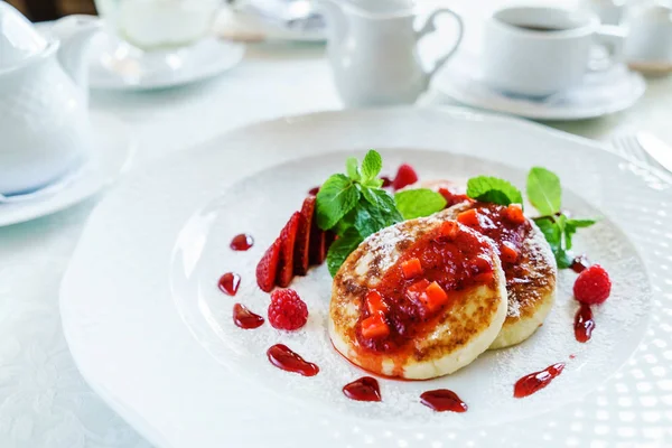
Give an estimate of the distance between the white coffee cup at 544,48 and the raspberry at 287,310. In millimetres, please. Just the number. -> 256
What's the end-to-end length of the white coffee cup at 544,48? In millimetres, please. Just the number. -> 89
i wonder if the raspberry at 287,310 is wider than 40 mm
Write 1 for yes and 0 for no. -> 0
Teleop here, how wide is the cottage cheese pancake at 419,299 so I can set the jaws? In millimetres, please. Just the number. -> 70
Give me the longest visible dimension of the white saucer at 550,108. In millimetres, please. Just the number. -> 135
